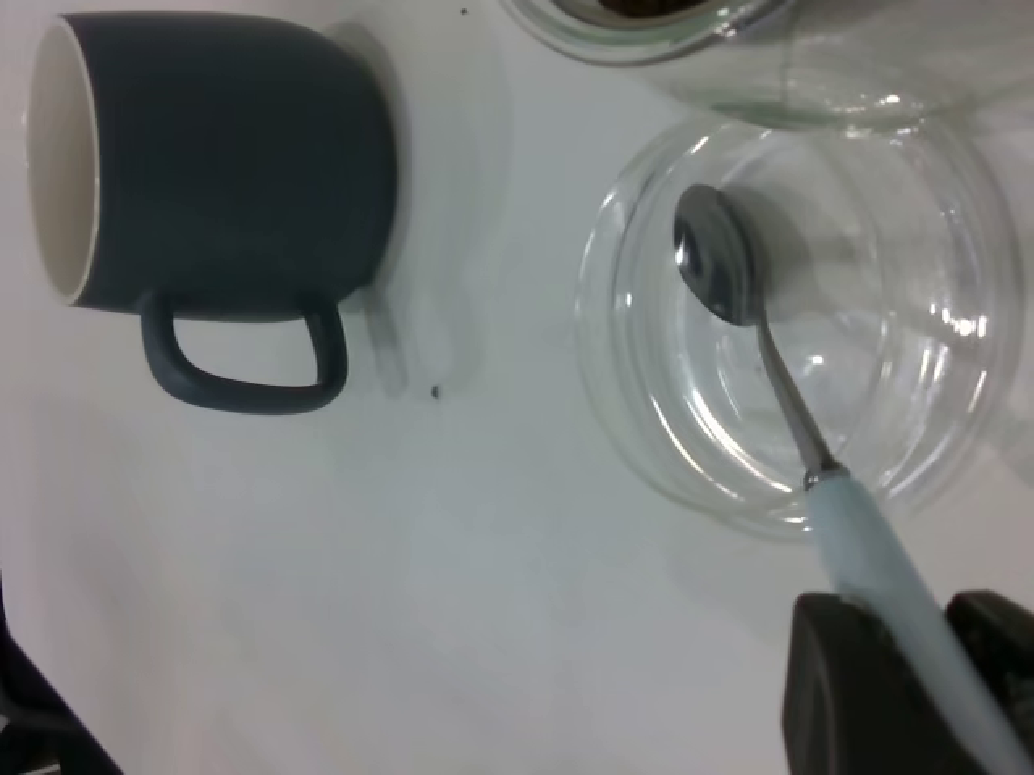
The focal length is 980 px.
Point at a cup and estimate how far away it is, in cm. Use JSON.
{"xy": [214, 168], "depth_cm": 26.4}
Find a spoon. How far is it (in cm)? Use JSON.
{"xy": [939, 657], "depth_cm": 11.3}
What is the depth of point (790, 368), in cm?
19.9
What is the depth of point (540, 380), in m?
0.26
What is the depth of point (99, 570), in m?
0.61
